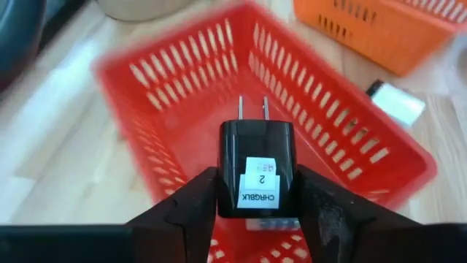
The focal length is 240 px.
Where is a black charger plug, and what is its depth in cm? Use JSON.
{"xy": [257, 142], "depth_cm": 9.4}
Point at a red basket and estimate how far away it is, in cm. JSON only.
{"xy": [176, 81], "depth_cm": 18.0}
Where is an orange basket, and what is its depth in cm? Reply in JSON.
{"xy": [395, 30], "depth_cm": 17.0}
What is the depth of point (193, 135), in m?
0.184
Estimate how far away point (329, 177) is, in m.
0.154
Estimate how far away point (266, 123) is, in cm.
9.6
